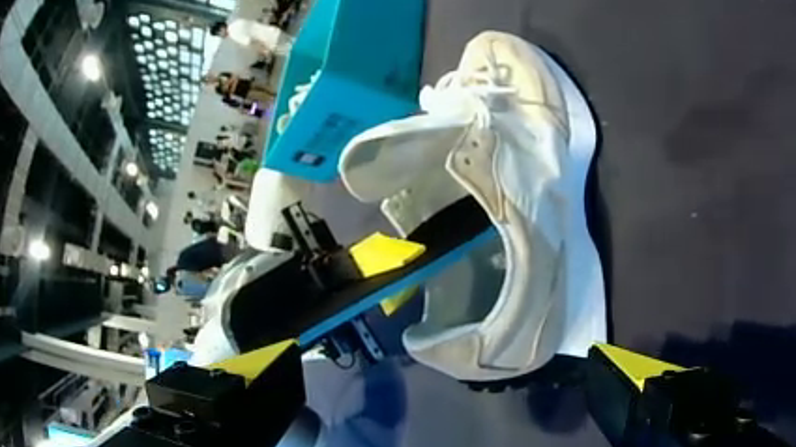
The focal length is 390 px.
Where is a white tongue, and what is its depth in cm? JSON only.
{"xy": [388, 158], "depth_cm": 22.4}
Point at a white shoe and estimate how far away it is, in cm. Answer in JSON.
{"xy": [501, 133], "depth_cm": 23.8}
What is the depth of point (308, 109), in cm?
51.5
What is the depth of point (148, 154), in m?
6.415
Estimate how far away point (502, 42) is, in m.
0.301
